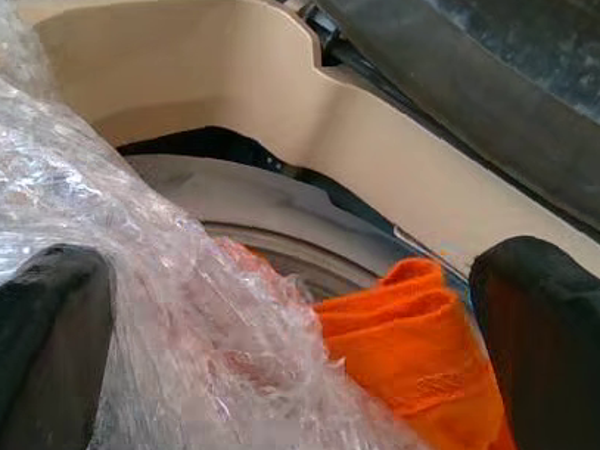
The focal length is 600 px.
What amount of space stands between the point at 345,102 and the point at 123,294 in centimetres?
28.9

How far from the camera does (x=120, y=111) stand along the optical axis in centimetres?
36.9

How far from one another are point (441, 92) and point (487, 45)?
0.035m

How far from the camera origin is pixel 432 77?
0.346 meters

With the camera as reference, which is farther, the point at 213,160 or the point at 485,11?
the point at 213,160

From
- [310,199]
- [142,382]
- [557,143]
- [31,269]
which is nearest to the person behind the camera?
[31,269]

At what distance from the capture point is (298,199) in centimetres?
42.4

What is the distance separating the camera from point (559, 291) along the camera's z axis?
0.266 feet

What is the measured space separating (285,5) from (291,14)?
10 millimetres

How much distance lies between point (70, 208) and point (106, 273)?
1.49 inches

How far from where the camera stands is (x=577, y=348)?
7.5 centimetres

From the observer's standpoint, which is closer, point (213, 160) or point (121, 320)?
point (121, 320)

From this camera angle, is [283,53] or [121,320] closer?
[121,320]

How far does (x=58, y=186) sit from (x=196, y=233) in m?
0.034

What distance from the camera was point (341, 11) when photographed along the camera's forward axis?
35.2 centimetres

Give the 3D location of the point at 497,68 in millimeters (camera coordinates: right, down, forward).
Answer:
(107, -86, 336)

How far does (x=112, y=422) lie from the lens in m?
0.097

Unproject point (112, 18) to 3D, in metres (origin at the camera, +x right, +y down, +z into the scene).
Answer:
(-0.100, -0.111, 0.312)

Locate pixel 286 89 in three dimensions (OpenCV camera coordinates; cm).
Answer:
(-0.9, -8.8, 38.8)

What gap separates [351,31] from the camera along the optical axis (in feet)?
1.160

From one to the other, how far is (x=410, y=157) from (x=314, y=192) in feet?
0.253

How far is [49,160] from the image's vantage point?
13.0 cm

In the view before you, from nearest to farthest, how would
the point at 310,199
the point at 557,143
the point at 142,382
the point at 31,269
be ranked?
the point at 31,269
the point at 142,382
the point at 557,143
the point at 310,199
